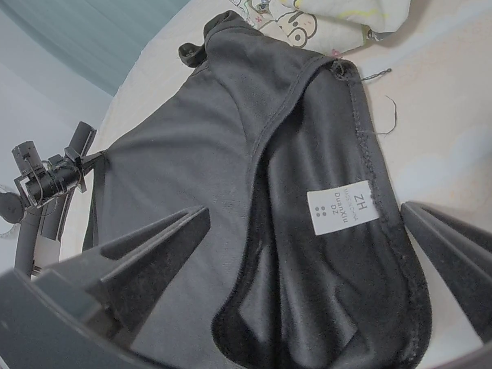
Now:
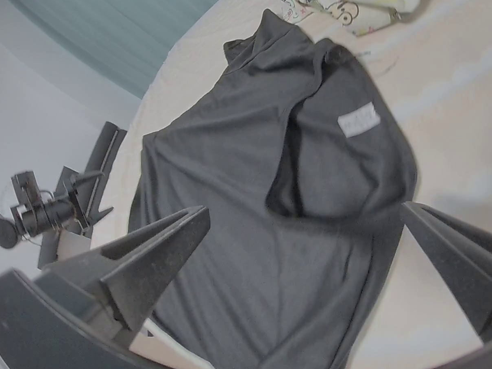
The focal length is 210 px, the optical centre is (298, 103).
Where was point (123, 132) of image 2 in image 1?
[95, 132]
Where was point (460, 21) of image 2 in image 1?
[469, 50]
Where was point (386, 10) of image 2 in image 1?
[357, 27]
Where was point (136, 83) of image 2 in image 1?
[112, 83]
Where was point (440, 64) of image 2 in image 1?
[435, 124]
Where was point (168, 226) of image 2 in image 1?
on the gripper
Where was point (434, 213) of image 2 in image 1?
on the gripper
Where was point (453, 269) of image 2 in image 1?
on the gripper
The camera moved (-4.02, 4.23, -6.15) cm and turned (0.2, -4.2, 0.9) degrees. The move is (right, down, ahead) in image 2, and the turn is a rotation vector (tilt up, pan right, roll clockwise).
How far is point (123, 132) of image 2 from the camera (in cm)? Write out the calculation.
In image 1: (95, 132)
Lens distortion: too large to triangulate
Depth ≈ 190.4 cm
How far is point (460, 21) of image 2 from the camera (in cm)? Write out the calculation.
In image 1: (469, 50)
Lens distortion: too large to triangulate
Depth ≈ 15.7 cm
